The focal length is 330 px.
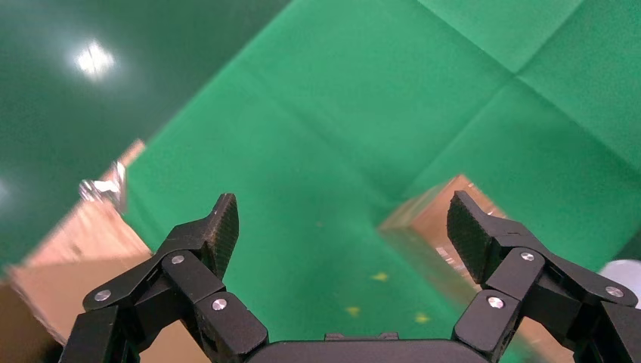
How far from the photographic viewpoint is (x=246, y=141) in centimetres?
47.4

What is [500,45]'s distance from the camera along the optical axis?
1.614ft

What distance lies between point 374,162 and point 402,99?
0.336 ft

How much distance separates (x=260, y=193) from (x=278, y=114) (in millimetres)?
117

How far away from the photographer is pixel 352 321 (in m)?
0.458

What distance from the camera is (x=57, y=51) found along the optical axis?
481 mm

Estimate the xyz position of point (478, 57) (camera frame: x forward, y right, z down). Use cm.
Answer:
(49.0, 23.5, -19.1)

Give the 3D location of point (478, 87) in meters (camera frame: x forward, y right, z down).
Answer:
(0.486, 0.234, -0.146)

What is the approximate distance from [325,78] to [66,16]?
39.7cm

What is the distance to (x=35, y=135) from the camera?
1.541ft

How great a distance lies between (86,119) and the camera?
1.556 feet

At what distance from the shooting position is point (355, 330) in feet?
1.498

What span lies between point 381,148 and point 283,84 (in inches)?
6.72

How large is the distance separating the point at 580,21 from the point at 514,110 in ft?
0.581

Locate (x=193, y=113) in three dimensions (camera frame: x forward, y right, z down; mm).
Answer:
(476, -186, -104)

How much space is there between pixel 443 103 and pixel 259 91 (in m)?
0.270

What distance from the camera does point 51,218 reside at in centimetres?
46.1

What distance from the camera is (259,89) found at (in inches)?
18.92
